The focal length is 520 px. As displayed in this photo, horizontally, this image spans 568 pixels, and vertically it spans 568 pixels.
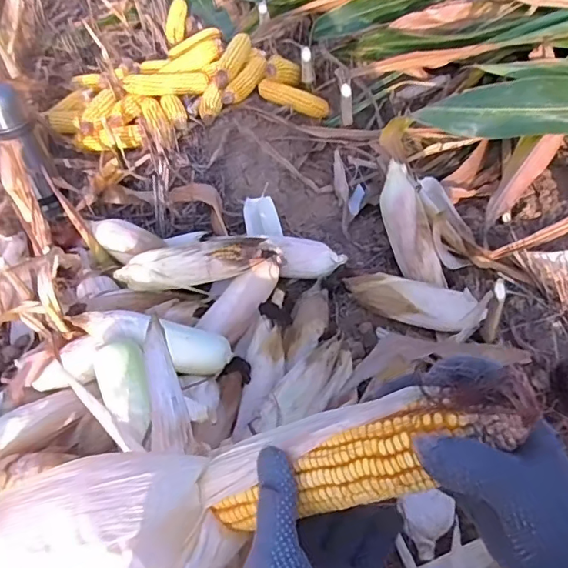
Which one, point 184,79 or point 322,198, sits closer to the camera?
point 322,198

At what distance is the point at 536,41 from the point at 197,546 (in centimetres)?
118.8

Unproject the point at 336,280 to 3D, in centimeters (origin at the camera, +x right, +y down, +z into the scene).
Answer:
(9.2, -0.6, 91.4)

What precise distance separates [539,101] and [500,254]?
354 millimetres

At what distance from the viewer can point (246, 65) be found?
1.409 meters

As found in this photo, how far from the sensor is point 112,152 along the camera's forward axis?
4.031ft

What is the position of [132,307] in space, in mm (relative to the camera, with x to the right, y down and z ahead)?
(-242, 38, 840)

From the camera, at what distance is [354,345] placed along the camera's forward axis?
0.828m

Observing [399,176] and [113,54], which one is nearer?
[399,176]

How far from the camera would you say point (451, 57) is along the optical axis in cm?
120.7

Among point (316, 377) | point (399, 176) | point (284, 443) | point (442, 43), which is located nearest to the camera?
point (284, 443)

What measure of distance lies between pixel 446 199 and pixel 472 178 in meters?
0.119

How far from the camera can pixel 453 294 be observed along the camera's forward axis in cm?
86.2

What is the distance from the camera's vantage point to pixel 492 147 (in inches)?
44.98

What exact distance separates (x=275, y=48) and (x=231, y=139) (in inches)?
22.73

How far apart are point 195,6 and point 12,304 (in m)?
1.483

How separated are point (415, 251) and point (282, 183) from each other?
35.2cm

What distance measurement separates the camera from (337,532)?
34.3cm

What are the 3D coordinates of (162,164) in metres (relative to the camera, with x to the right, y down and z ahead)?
(-0.282, -0.277, 1.214)

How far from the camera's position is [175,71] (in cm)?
143.9

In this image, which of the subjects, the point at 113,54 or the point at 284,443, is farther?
the point at 113,54

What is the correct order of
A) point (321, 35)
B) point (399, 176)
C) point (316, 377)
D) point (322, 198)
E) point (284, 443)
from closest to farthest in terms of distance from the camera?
point (284, 443)
point (316, 377)
point (399, 176)
point (322, 198)
point (321, 35)

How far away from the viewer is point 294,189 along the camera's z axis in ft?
3.631
